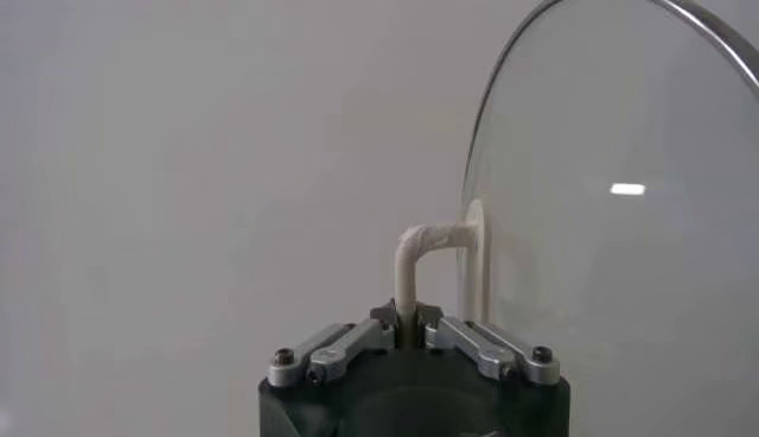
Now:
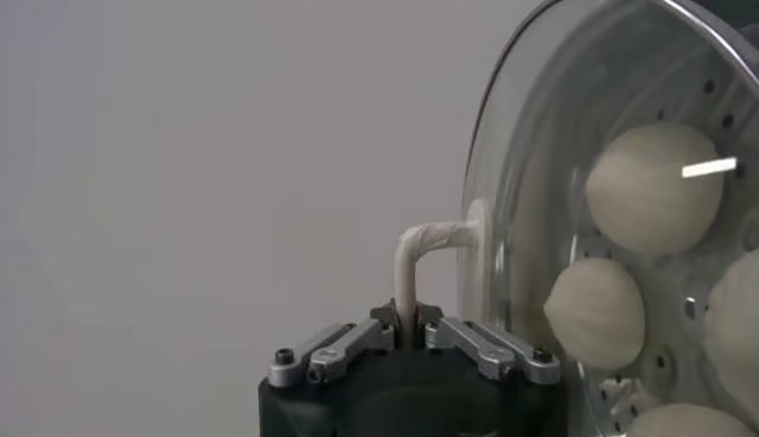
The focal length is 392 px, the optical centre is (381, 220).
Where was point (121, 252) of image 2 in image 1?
[239, 44]
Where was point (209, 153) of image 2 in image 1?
out of view
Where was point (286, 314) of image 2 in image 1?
[386, 46]
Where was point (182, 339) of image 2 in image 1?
[304, 96]
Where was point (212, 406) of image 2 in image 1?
[344, 145]
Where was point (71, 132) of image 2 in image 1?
out of view
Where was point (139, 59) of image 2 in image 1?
out of view
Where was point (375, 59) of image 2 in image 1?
out of view
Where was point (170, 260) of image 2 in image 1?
[277, 37]
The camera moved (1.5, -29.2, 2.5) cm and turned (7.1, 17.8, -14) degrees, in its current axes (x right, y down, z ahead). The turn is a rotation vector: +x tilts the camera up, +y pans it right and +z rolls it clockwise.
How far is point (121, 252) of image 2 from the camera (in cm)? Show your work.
Same point in image 1: (239, 44)
Lens distortion: small
Without the rotation = (239, 44) rotated by (-7.1, -17.8, 14) degrees = (143, 30)
Disparity in y = 30 − 252 = -222 px
Pixels from centre = 30 − 220 = -190 px
Depth = (focal length × move down − pixels from centre × move ahead) / disparity = (392 × (-29.2) − (-190) × 2.5) / (-222) = (-11446.4 − (-475)) / (-222) = -10971.4 / (-222) = 49.4 cm
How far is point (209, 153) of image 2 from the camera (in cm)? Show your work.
Same point in image 1: out of view, so can't triangulate
Depth ≈ 51.5 cm
